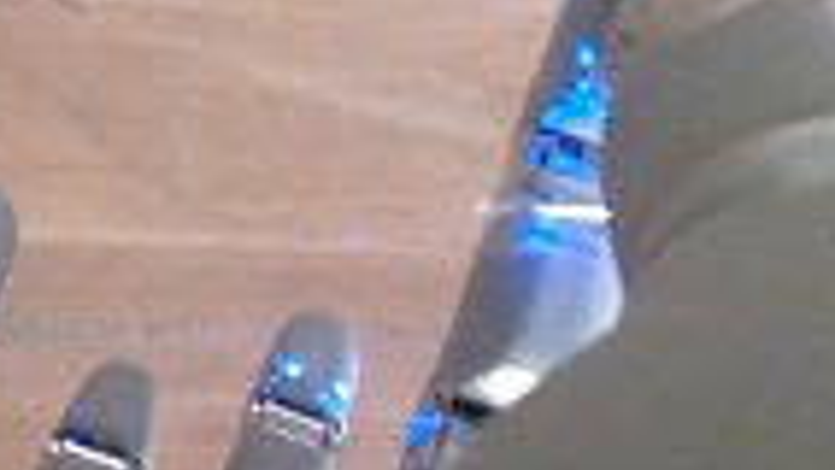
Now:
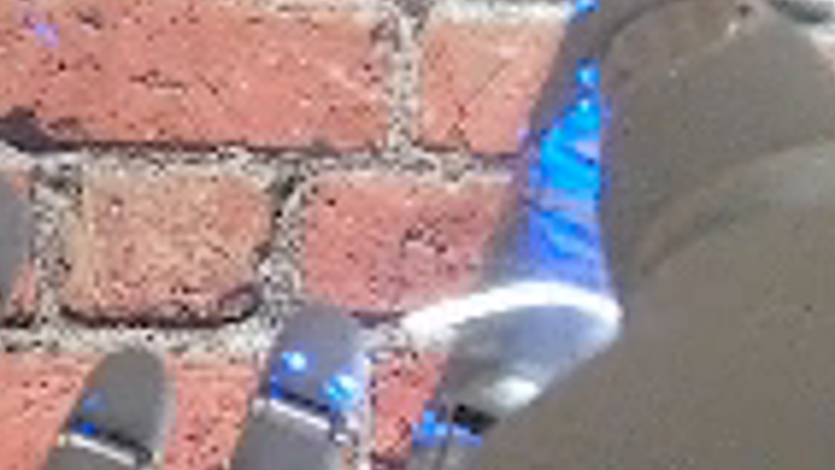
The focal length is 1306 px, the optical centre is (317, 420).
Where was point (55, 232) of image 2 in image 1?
out of view
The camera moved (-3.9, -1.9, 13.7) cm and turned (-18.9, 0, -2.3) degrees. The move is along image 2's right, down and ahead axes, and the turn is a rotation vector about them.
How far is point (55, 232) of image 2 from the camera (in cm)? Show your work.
Match in image 1: out of view, so can't triangulate
Depth ≈ 53.8 cm
